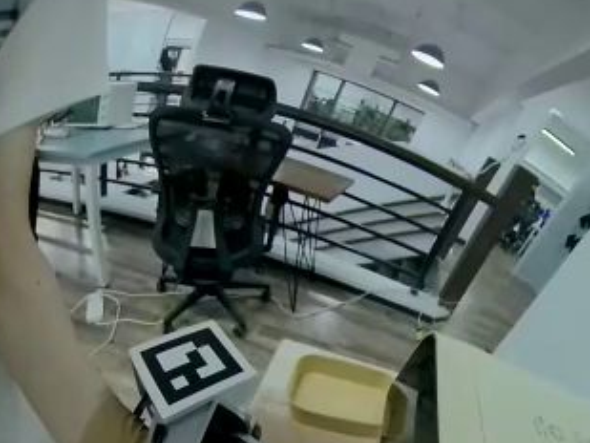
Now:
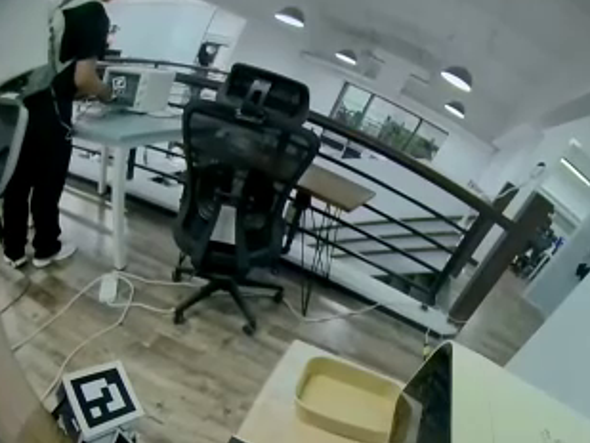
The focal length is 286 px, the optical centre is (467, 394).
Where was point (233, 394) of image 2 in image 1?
hidden
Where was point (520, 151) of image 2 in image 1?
[500, 125]
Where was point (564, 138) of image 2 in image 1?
[543, 108]
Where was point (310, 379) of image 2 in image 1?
[301, 377]
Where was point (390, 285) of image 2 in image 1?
[377, 272]
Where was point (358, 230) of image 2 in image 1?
[339, 219]
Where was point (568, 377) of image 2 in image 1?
[562, 351]
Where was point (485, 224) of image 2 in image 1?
[469, 202]
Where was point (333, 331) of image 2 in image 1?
[324, 324]
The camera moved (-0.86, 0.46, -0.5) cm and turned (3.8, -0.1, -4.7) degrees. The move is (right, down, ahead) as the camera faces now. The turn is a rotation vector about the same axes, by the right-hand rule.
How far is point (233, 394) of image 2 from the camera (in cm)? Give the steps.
In image 1: hidden, so can't triangulate
Depth ≈ 103.2 cm
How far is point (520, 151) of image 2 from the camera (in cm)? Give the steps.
In image 1: (500, 125)
Lens distortion: too large to triangulate
Depth ≈ 335.7 cm
